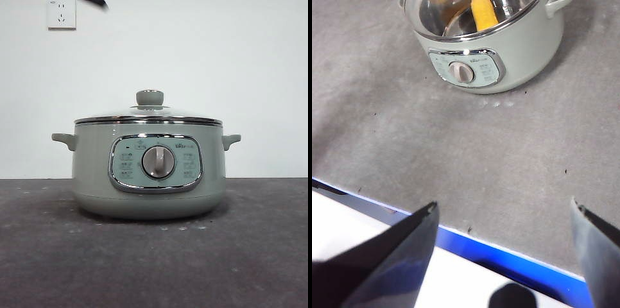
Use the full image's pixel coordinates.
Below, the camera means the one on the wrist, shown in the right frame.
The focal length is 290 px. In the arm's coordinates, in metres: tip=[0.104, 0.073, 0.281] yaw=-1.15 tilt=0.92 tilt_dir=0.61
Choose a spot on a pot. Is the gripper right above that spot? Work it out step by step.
Pot: at (510, 44)
Where the gripper would land: (560, 287)
Offset right in the picture ≈ -0.036 m
Offset up in the picture ≈ 0.302 m
Picture right, in the arm's axes = (cos(yaw), sin(yaw)) = (cos(-1.15), sin(-1.15)) = (0.408, -0.913)
Picture up, in the arm's axes = (-sin(yaw), cos(yaw)) = (0.913, 0.408)
Move = offset right × picture right + offset up × picture up = -0.036 × (0.408, -0.913) + 0.302 × (0.913, 0.408) = (0.261, 0.156) m
Goal = tip + move = (0.104, 0.073) + (0.261, 0.156) = (0.365, 0.229) m
Distance to move = √(0.261² + 0.156²) = 0.304 m
Lined up (within 0.02 m)? 0.304 ≥ 0.02, so no
